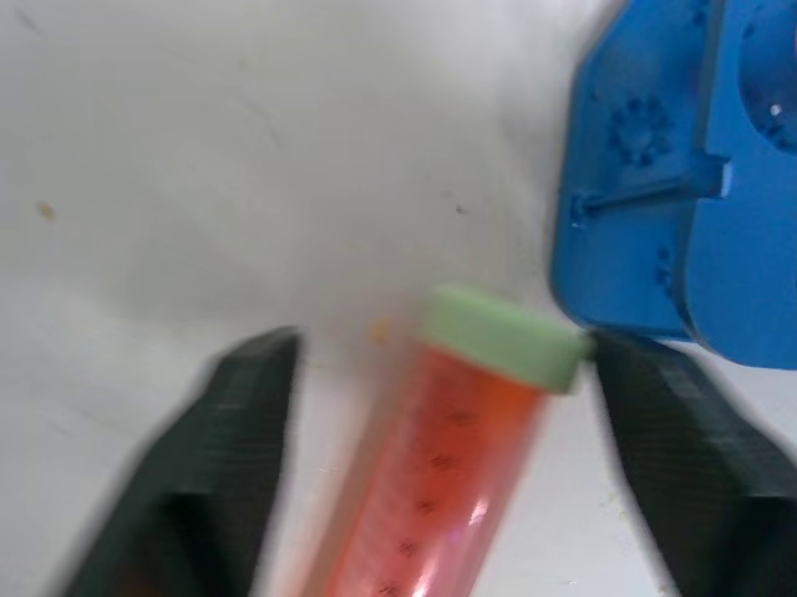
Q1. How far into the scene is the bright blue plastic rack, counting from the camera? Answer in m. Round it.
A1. 0.09 meters

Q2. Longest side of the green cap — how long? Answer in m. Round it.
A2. 0.04 meters

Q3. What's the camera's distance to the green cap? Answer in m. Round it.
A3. 0.10 meters

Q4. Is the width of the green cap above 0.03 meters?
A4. nope

